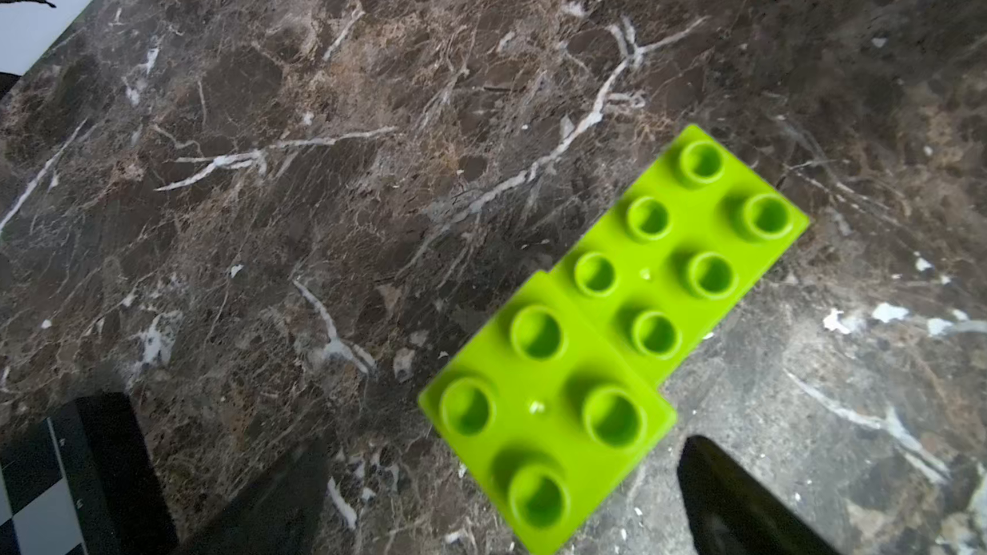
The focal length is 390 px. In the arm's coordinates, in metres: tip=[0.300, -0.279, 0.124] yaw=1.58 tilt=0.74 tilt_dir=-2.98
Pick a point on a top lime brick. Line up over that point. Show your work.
Top lime brick: pixel (549, 412)
Spot straight below the gripper: (496, 453)
Offset right in the picture ≈ 0.014 m
Offset up in the picture ≈ 0.015 m
Picture right, in the arm's axes = (cos(yaw), sin(yaw)) = (cos(1.58), sin(1.58)) = (-0.009, 1.000)
Picture up, in the arm's axes = (-sin(yaw), cos(yaw)) = (-1.000, -0.009)
Move = offset right × picture right + offset up × picture up = 0.014 × (-0.009, 1.000) + 0.015 × (-1.000, -0.009) = (-0.015, 0.014) m
Goal = tip + move = (0.300, -0.279) + (-0.015, 0.014) = (0.285, -0.265) m
Distance to move = √((-0.015)² + 0.014²) = 0.021 m
Already lined up (within 0.02 m)? 0.021 ≥ 0.02, so no
